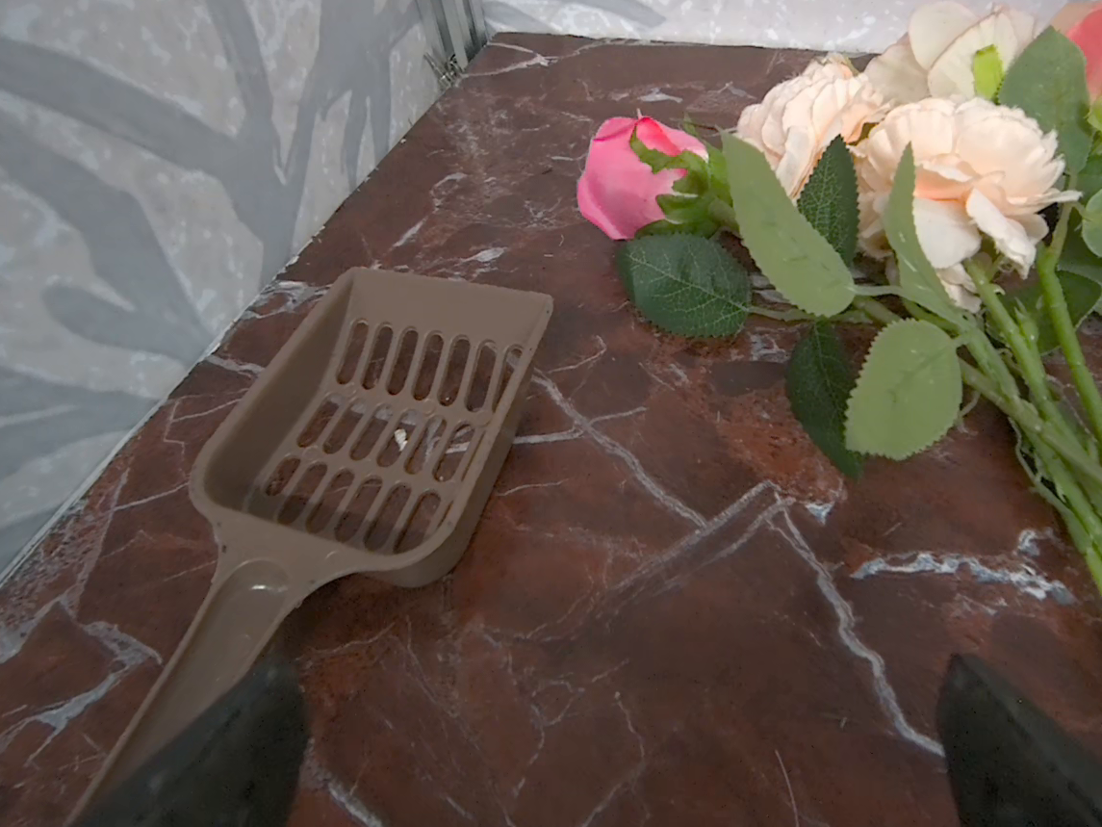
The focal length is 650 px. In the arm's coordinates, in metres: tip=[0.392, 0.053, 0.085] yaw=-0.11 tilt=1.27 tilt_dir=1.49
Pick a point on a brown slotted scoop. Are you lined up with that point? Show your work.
Brown slotted scoop: pixel (239, 618)
Where the gripper would land if lowered vertically: (643, 821)
Gap right in the image ≈ -0.103 m
Gap up in the image ≈ 0.040 m
Image right, in the arm's axes = (cos(yaw), sin(yaw)) = (cos(-0.11), sin(-0.11)) = (0.994, -0.110)
Image up, in the arm's axes = (-sin(yaw), cos(yaw)) = (0.110, 0.994)
Move = gap right * image right + gap up * image up = -0.103 * (0.994, -0.110) + 0.040 * (0.110, 0.994) = (-0.098, 0.051) m
New position = tip + move = (0.392, 0.053) + (-0.098, 0.051) = (0.294, 0.104) m
Length of the move = sqrt((-0.098)^2 + 0.051^2) = 0.110 m
Lined up (within 0.02 m)? 0.110 >= 0.02, so no
